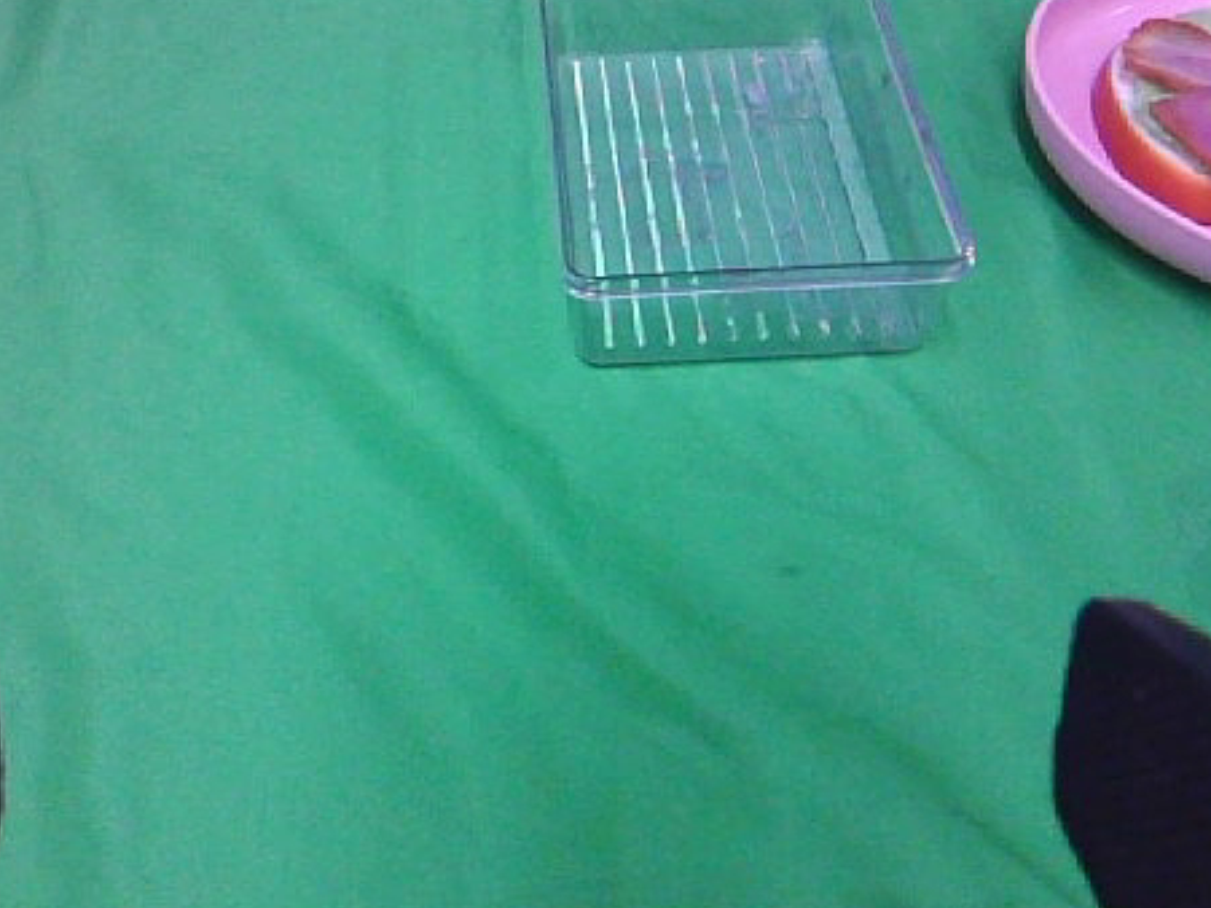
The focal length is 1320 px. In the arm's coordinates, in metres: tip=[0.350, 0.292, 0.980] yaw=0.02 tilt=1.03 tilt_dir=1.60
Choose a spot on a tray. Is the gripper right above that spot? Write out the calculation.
Tray: pixel (747, 143)
Where the gripper would land: below the picture
Gap right in the picture ≈ 0.092 m
Gap up in the picture ≈ 0.346 m
Picture right, in the arm's axes = (cos(yaw), sin(yaw)) = (cos(0.02), sin(0.02)) = (1.000, 0.020)
Picture up, in the arm's axes = (-sin(yaw), cos(yaw)) = (-0.020, 1.000)
Move = gap right × picture right + gap up × picture up = 0.092 × (1.000, 0.020) + 0.346 × (-0.020, 1.000) = (0.085, 0.348) m
Goal = tip + move = (0.350, 0.292) + (0.085, 0.348) = (0.435, 0.640) m
Distance to move = √(0.085² + 0.348²) = 0.358 m
Lined up (within 0.02 m)? 0.358 ≥ 0.02, so no
